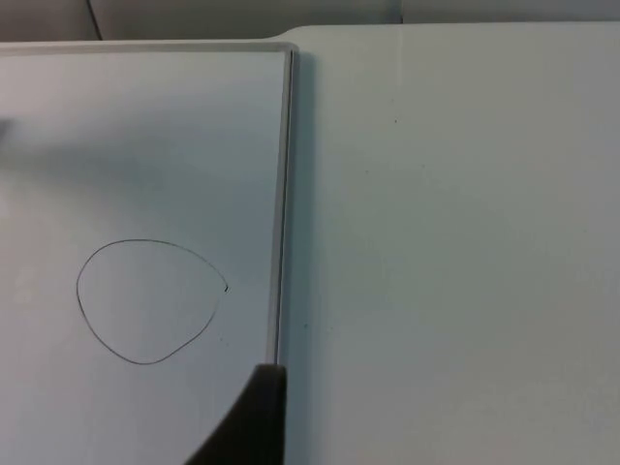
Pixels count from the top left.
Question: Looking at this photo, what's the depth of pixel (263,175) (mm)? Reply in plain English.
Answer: From the lens, pixel (263,175) is about 556 mm away.

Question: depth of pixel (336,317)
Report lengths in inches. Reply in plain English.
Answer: Pixel (336,317) has a depth from the camera of 17.9 in.

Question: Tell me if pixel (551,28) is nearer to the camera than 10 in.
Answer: Nope.

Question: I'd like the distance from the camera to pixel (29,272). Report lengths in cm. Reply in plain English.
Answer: Pixel (29,272) lies at roughly 48.8 cm from the camera.

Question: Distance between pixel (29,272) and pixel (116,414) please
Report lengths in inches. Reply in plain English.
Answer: Pixel (29,272) and pixel (116,414) sit about 6.2 in from each other.

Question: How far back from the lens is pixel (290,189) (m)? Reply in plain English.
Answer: Pixel (290,189) lies at roughly 0.546 m from the camera.

